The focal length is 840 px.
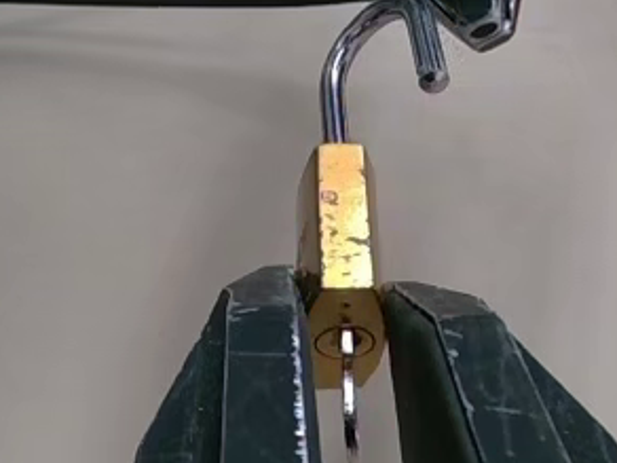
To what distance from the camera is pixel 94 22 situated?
30.6 centimetres

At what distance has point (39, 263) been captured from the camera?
245 mm

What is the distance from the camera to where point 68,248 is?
0.250 meters

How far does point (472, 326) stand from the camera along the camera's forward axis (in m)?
0.081

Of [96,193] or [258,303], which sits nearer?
[258,303]

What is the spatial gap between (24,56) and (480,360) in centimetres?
25.3

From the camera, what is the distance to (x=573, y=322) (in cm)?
28.2

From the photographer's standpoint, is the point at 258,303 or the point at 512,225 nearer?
the point at 258,303

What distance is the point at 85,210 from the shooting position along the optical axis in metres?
0.260

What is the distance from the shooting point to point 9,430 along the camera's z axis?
0.214 m

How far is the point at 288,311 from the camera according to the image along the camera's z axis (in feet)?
0.269

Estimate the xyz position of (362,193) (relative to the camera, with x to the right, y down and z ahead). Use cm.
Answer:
(0.7, -0.5, 11.0)

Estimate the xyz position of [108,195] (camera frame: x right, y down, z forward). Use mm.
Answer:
(-64, -11, 266)

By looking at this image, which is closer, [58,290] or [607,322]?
[58,290]

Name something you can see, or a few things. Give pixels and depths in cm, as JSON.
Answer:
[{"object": "golden-yellow padlock", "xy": [339, 237], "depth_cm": 10.5}, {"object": "silver shackle", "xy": [334, 94], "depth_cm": 13.5}]

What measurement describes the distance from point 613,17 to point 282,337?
0.364m

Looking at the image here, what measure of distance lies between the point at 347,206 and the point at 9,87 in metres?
0.207

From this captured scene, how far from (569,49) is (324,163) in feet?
0.953
